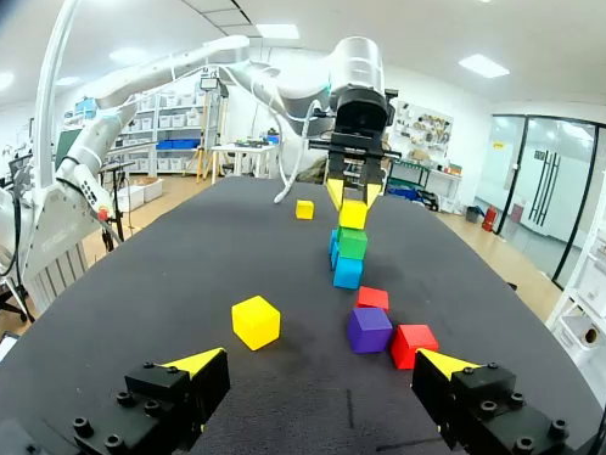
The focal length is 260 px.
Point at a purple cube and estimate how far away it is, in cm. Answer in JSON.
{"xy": [369, 331], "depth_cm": 21.0}
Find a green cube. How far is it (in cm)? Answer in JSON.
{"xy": [353, 241], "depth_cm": 30.7}
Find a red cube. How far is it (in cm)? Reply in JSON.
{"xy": [413, 337], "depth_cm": 20.7}
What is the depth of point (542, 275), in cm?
272.9
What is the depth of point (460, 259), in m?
0.469
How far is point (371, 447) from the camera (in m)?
0.141
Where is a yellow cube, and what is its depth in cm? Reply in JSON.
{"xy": [256, 319], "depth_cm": 19.7}
